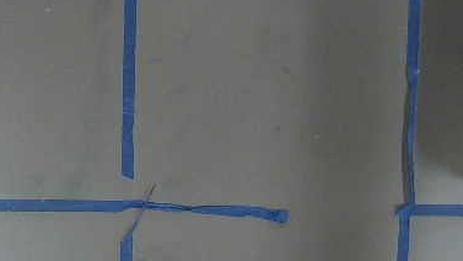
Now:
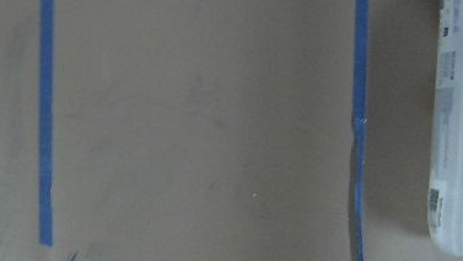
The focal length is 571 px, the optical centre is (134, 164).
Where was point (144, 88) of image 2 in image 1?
[218, 36]
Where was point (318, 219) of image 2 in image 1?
[374, 160]
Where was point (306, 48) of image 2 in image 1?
[365, 3]
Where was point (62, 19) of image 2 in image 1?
out of view
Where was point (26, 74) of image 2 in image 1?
[113, 22]
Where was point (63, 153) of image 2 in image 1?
[144, 94]
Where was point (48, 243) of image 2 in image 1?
[130, 175]
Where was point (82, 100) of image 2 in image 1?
[163, 46]
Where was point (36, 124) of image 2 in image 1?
[121, 67]
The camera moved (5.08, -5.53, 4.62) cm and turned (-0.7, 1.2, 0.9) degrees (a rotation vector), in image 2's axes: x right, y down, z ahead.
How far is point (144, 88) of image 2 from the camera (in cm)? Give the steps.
Match in image 1: (218, 36)
Lens distortion: small
With the camera's turn undone = (218, 36) rotated by (0.7, -1.2, -0.9) degrees = (204, 28)
Parallax in x = 204 - 144 = 60 px
Pixels from centre = 204 - 134 = 70 px
Depth = (focal length * move right - pixels from centre * move ahead) / parallax = (571 * 5.08 - 70 * 4.62) / 60 = (2900.68 - 323.4) / 60 = 2577.28 / 60 = 43.0 cm
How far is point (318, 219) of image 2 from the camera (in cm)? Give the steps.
Match in image 1: (374, 160)
Lens distortion: small
With the camera's turn undone = (374, 160) rotated by (0.7, -1.2, -0.9) degrees = (360, 149)
Parallax in y = 149 - 219 = -70 px
Pixels from centre = 149 - 164 = -15 px
Depth = (focal length * move down - pixels from centre * move ahead) / parallax = (571 * (-5.53) - (-15) * 4.62) / (-70) = (-3157.63 - (-69.3)) / (-70) = -3088.33 / (-70) = 44.1 cm
